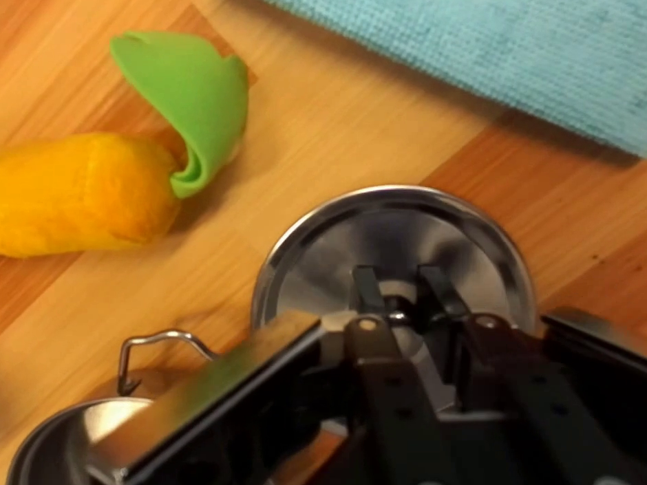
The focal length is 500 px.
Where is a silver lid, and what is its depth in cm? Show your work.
Location: (308, 282)
Edges: (268, 256), (522, 259)
Size in pixels = sqrt((522 - 268)**2 + (259 - 256)**2) = 254 px
True size ~ 8.6 cm
Distance from the camera = focal length * true size / size in pixels = 500 * 8.6 / 254 = 16.9 cm
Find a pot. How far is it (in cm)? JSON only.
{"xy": [44, 447], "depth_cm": 18.5}
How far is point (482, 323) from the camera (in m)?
0.126
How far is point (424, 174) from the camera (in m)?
0.167
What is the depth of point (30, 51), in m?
0.165
